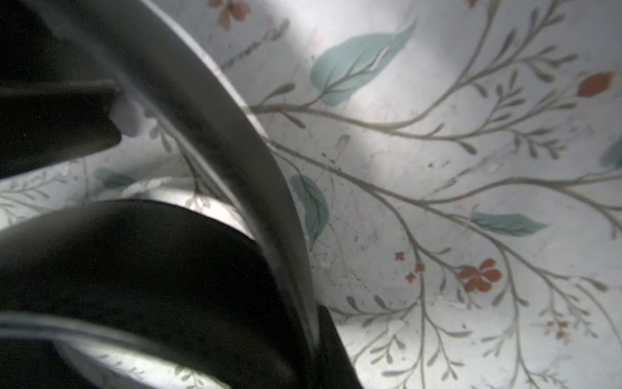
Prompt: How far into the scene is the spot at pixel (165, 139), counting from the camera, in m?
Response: 0.072 meters or so.

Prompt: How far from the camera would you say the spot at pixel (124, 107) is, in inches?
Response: 2.7 inches from the camera.

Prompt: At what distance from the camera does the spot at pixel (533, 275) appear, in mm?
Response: 98 millimeters, roughly.

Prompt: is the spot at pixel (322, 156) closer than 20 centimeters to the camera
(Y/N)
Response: Y

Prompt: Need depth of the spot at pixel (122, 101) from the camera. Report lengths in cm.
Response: 6.7 centimeters.

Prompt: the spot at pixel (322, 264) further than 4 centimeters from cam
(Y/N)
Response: Y

